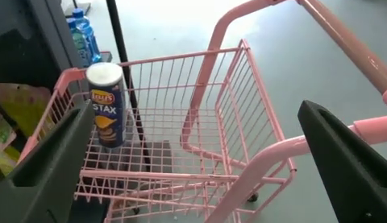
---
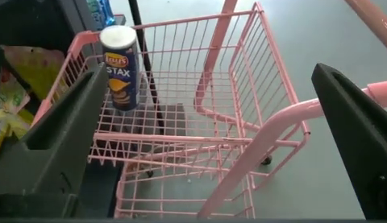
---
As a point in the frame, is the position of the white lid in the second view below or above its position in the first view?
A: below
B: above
B
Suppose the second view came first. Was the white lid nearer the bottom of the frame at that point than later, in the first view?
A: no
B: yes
A
